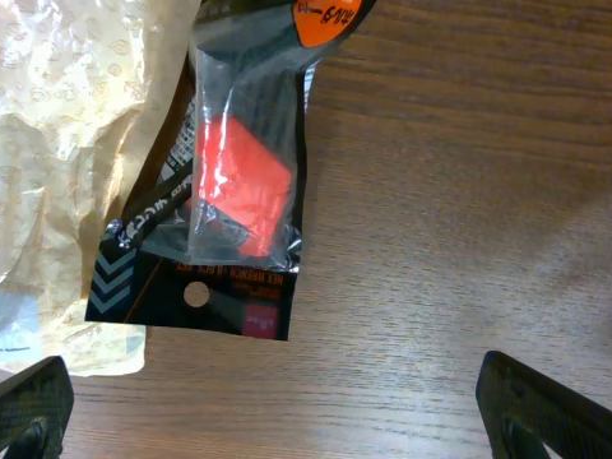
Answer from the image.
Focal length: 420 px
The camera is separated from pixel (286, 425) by 0.219 metres.
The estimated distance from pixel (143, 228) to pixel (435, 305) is 0.129 metres.
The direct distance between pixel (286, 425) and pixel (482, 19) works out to 0.203 metres.
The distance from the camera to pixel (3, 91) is 0.120 metres.
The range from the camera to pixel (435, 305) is 0.190 metres.
